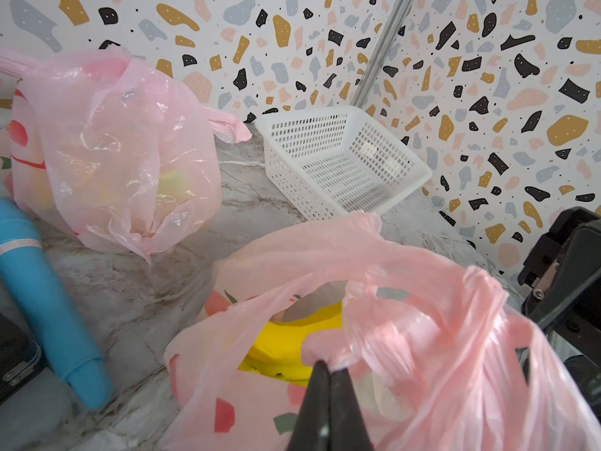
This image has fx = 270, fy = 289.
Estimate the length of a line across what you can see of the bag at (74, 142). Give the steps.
Real span ≈ 19.3 cm
Edge pixels: (34, 215), (126, 51)
Apparent span = √((126 - 34)² + (215 - 51)²) = 188 px
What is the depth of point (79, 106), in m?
0.238
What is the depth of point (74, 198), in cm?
24.8
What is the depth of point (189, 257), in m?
0.366
